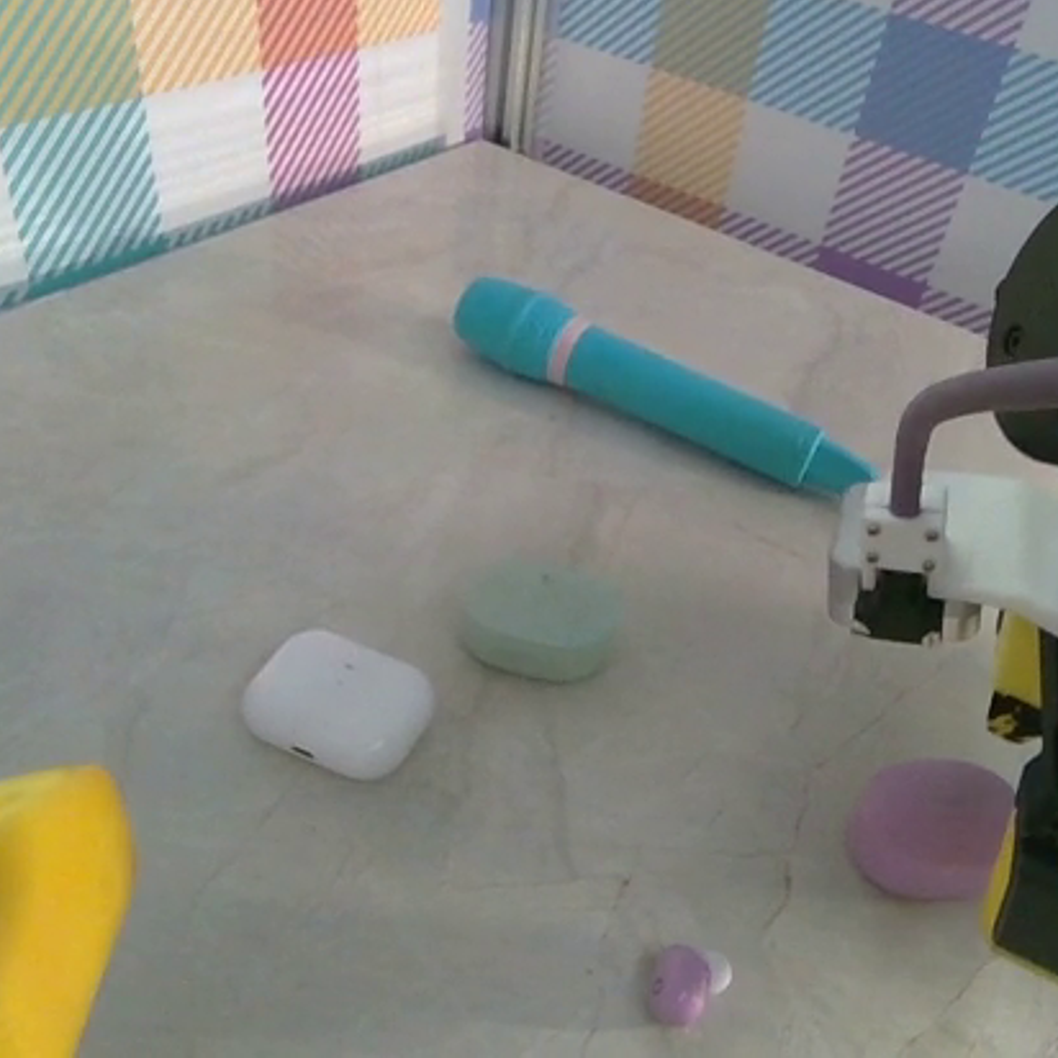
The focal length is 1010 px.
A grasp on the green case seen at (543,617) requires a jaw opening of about 2.2 inches.
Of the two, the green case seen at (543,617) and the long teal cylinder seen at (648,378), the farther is the long teal cylinder.
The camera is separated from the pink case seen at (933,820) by 13.1 inches.
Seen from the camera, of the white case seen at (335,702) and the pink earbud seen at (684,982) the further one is the white case.
